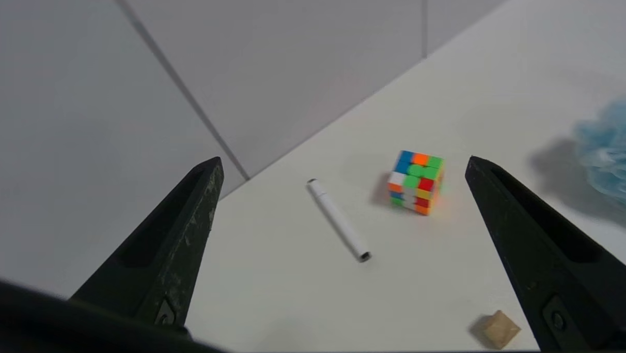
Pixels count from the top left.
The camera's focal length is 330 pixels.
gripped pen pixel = Can't see any gripped pen.
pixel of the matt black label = Matt black label not found.
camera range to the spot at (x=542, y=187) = 0.429 m.
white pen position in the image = (x=338, y=220)
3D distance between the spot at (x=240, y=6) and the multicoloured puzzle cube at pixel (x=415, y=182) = 0.305 m.
